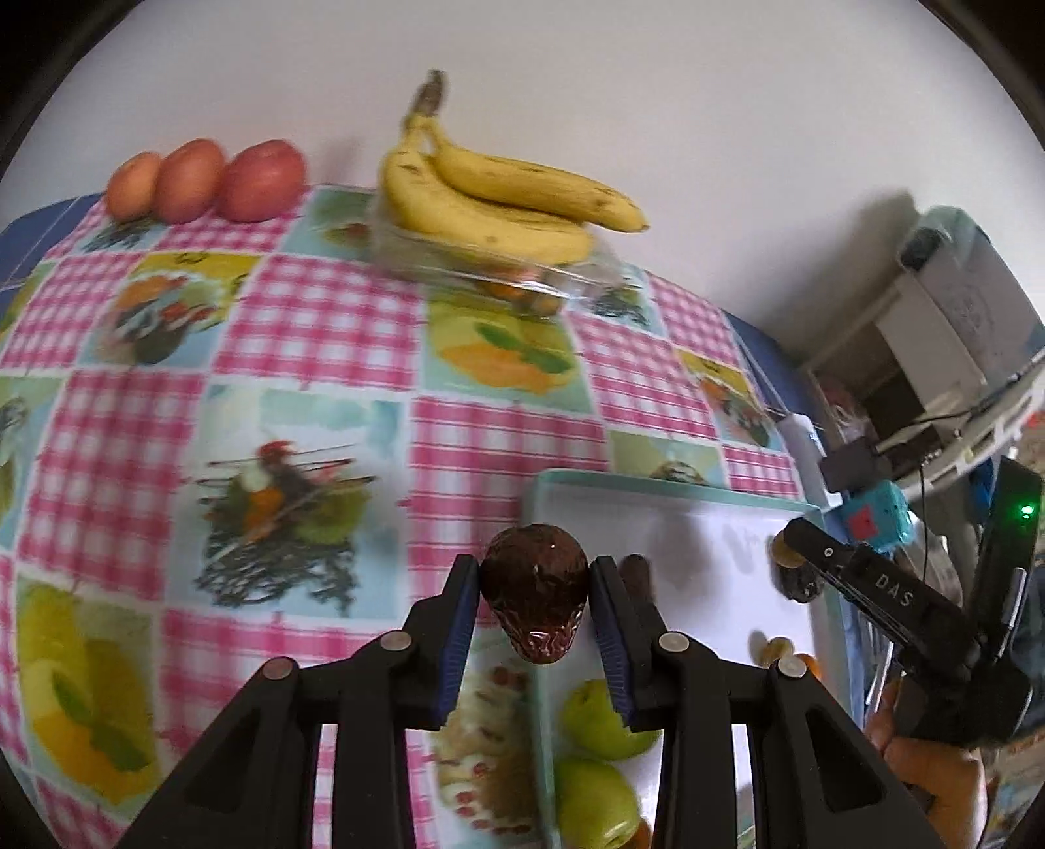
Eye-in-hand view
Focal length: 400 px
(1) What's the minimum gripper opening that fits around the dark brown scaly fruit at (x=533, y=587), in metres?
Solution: 0.032 metres.
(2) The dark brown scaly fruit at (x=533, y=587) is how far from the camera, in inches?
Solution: 4.0 inches.
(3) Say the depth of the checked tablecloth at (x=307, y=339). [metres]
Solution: 0.196 metres.
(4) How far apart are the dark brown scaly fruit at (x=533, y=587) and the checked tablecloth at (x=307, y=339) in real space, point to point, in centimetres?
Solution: 18.7 centimetres.
